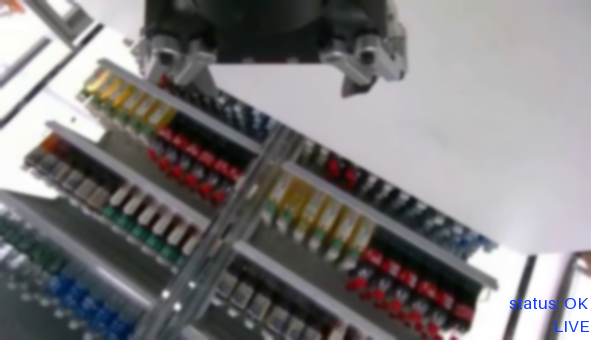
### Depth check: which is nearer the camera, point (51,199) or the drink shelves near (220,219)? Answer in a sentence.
The drink shelves near (220,219) are the nearer one.

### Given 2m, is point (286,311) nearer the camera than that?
yes

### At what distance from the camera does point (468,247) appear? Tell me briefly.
1.27m or so.

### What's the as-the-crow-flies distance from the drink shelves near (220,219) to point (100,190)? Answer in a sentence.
I get 0.58m.

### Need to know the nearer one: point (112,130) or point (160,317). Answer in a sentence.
Point (160,317) is nearer.

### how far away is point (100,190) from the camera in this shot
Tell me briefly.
1.24m.

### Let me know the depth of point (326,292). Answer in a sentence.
It's about 1.36m away.

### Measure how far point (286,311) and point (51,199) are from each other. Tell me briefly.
Estimated: 1.34m.

